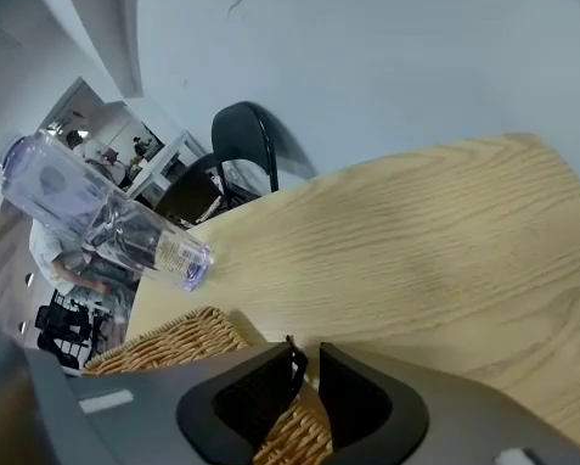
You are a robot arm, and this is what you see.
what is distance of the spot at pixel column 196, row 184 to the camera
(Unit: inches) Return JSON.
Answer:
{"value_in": 34.9}
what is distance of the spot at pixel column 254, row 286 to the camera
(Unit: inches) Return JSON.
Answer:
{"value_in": 6.0}
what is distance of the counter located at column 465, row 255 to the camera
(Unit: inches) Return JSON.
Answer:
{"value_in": 3.4}
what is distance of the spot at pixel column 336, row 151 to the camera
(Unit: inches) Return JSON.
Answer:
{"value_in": 15.7}
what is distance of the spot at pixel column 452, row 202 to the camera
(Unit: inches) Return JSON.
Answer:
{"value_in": 4.1}
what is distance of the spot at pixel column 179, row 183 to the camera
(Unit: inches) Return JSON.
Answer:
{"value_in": 31.8}
